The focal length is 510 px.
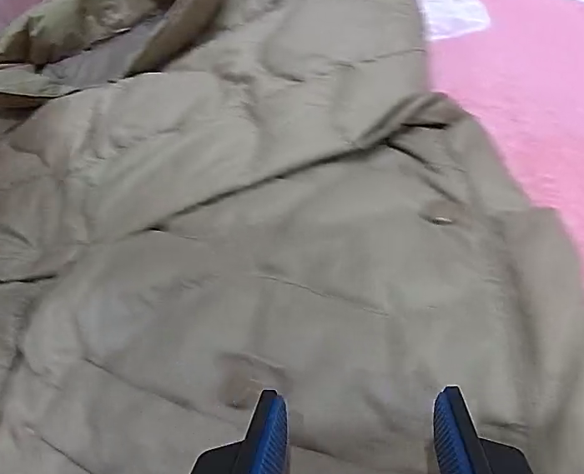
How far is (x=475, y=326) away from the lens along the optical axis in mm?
145

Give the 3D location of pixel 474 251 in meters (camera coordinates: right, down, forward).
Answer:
(0.061, 0.005, 0.166)

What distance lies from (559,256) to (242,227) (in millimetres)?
118

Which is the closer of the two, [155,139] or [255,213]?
[255,213]

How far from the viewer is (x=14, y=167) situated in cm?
30.3

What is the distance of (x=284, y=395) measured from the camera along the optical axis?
143 millimetres

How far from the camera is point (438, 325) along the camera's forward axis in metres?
0.15

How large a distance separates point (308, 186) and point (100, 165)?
13.9 centimetres

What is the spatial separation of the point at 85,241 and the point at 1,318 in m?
0.05

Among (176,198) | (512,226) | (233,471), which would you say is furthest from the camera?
(176,198)

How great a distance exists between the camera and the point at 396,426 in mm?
130

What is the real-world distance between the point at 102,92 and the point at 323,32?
15.3 cm

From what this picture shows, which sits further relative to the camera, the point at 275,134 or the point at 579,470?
the point at 275,134

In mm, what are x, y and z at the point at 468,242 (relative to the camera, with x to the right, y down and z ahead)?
(60, 2, 170)

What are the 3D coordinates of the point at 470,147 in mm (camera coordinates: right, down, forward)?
(77, -40, 214)

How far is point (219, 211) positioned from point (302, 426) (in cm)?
10.6

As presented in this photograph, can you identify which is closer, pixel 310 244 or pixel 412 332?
pixel 412 332

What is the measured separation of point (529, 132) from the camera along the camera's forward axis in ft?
0.79

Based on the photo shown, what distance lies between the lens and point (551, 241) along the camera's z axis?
0.16m

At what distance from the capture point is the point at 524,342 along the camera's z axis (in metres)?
0.14

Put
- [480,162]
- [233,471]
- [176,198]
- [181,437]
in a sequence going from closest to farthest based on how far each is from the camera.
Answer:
[233,471], [181,437], [480,162], [176,198]

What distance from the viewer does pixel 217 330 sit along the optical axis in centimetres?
16.7

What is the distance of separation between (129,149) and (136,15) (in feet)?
0.66
